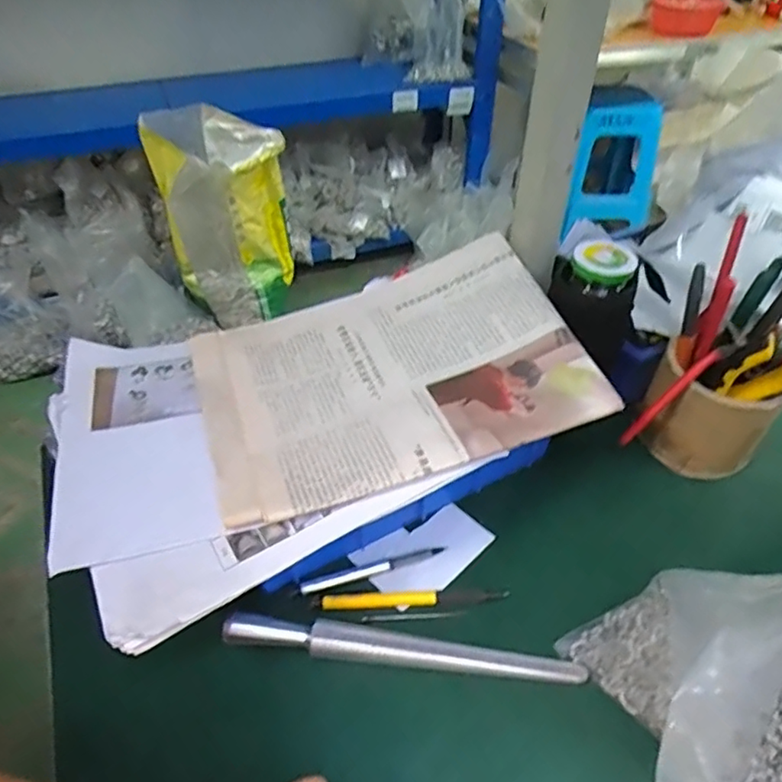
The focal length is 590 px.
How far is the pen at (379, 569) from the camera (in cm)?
44.5
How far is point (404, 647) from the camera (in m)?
0.387
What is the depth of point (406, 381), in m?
0.429
